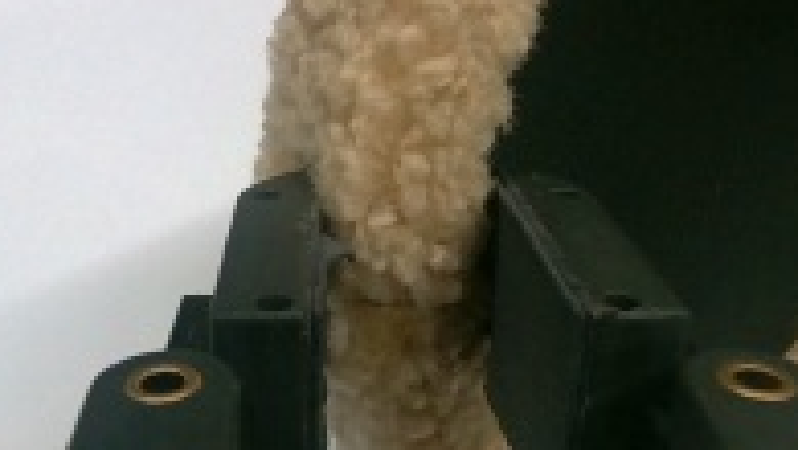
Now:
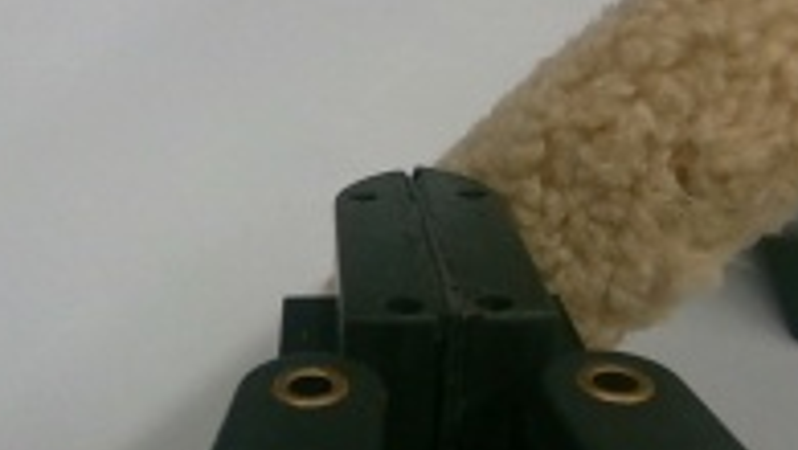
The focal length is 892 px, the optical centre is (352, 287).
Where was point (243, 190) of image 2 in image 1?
hidden
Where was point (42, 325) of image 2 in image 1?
out of view
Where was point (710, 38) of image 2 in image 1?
moved
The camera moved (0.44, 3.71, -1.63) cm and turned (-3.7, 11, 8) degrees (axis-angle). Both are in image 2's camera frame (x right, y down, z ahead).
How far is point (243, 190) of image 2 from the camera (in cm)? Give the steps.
Match in image 1: hidden, so can't triangulate
Depth: about 21.9 cm
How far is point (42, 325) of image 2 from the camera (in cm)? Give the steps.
Match in image 1: out of view, so can't triangulate
Depth: about 18.6 cm
